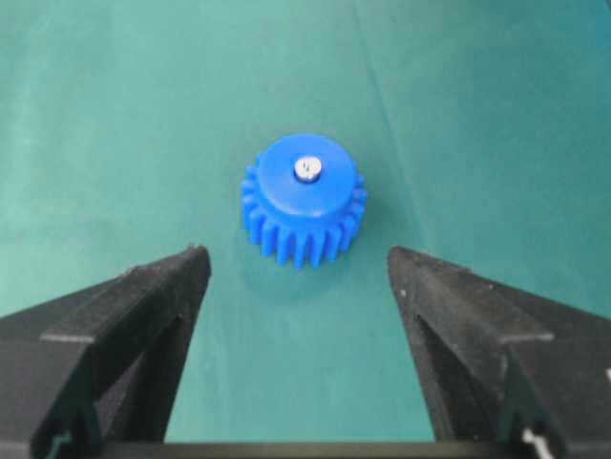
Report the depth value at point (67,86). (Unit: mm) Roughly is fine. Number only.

382

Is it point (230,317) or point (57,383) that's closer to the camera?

point (57,383)

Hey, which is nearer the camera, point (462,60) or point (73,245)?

point (73,245)

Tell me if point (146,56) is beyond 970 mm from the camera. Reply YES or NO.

NO.

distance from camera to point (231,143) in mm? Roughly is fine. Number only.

369

